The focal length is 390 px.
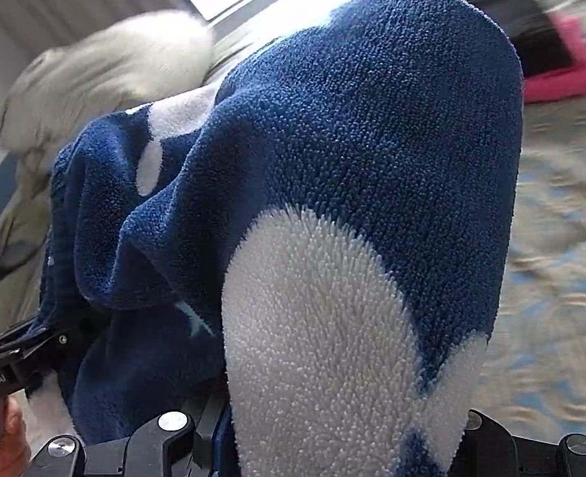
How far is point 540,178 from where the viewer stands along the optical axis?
0.276 meters

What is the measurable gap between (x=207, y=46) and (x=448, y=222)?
1255 millimetres

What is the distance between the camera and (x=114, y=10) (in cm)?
188.7

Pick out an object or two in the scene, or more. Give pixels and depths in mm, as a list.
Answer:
- pillow (111, 65): 843 mm
- pants (350, 197): 75 mm

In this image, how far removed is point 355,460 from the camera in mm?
63

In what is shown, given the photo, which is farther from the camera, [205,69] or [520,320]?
[205,69]

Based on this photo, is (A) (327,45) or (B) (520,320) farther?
(B) (520,320)

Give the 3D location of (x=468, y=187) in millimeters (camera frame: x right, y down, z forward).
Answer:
(39, -11, 79)

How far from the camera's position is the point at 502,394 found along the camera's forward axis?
20.6 centimetres

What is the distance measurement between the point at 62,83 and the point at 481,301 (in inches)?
42.71

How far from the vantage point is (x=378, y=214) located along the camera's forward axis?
2.93 inches

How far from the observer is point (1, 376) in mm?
171

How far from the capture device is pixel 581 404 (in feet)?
0.556

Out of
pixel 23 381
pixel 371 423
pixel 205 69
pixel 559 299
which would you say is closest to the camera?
pixel 371 423

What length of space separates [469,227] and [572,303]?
0.204m

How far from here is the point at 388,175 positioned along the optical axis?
2.98 inches

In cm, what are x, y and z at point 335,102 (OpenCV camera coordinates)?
(0.9, -3.0, 8.2)
